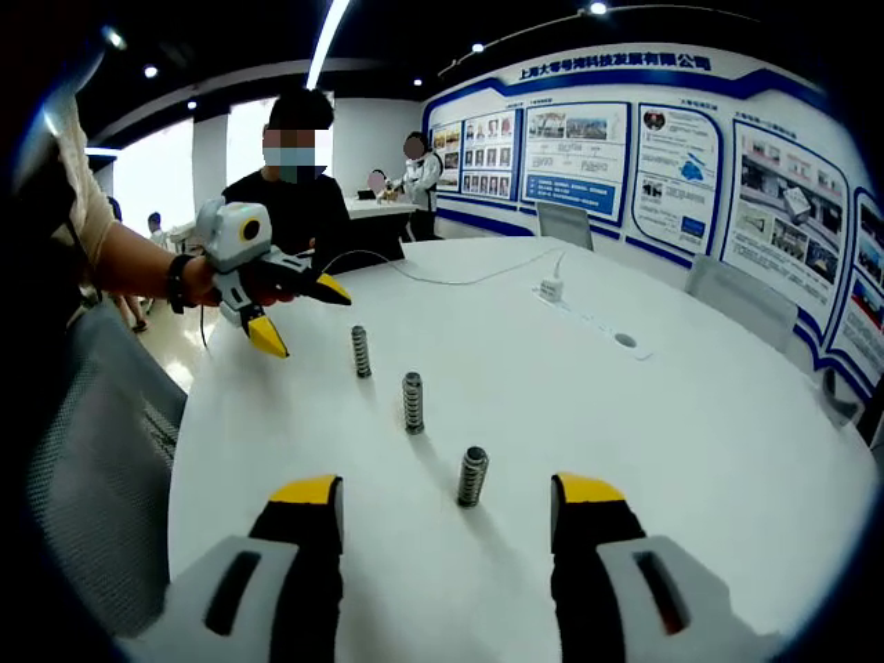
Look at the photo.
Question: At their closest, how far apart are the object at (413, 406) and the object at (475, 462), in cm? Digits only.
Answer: 7

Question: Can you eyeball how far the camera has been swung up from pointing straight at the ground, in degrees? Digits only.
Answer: 61

